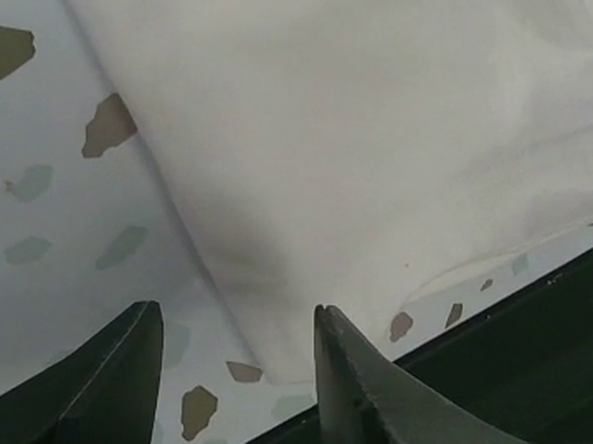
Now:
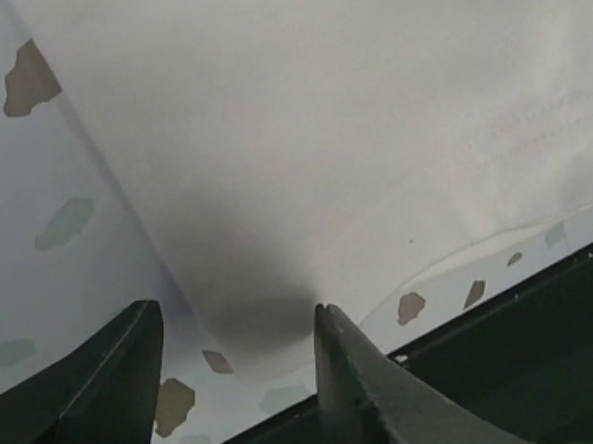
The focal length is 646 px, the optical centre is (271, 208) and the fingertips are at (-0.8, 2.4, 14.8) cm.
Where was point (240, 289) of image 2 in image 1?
[265, 306]
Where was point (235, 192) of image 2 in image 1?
[268, 222]
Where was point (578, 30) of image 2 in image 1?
[535, 96]
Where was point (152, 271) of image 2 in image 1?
[193, 289]
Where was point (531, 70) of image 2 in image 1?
[499, 126]
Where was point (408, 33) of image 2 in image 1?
[405, 96]
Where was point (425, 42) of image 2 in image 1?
[417, 102]
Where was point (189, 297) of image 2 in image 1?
[227, 314]
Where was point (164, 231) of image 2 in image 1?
[206, 255]
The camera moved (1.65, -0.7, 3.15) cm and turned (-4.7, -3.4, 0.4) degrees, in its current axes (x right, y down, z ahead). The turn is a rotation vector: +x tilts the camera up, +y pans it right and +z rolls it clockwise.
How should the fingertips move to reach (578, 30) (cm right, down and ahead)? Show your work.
Match in image 1: (535, 96)
Lens distortion: small
Corrected for the turn = (535, 96) rotated by (4.7, 3.4, -0.4) degrees = (585, 35)
Shift in x = 585 - 578 = 7 px, too small to triangulate
Depth ≈ 15.8 cm
Right of the camera = (x - centre x) × depth / focal length = (578 - 271) × 15.8 / 646 = 7.5 cm
Down from the camera = (y - centre y) × depth / focal length = (30 - 208) × 15.8 / 646 = -4.4 cm
Offset = (right, down, depth) - fingertips = (7.5, -4.4, 15.8) - (-0.8, 2.4, 14.8) = (8.3, -6.8, 1.0) cm
Between the fingers? no
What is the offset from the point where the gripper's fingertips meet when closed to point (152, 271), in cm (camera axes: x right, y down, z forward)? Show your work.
Match in image 1: (193, 289)
Lens distortion: small
Corrected for the turn = (193, 289) rotated by (4.7, 3.4, -0.4) degrees = (232, 236)
Shift in x = 232 - 152 = 80 px
Pixels from centre = 232 - 271 = -39 px
Depth = (focal length × move right - pixels from centre × move ahead) / shift = (646 × 1.65 - (-39) × 3.15) / 80 = (1065.9 - (-122.85)) / 80 = 1188.75 / 80 = 14.9 cm
Right of the camera = (x - centre x) × depth / focal length = (152 - 271) × 14.9 / 646 = -2.7 cm
Down from the camera = (y - centre y) × depth / focal length = (271 - 208) × 14.9 / 646 = 1.5 cm
Offset = (right, down, depth) - fingertips = (-2.7, 1.5, 14.9) - (-0.8, 2.4, 14.8) = (-1.9, -0.9, 0.1) cm
Between the fingers? maybe
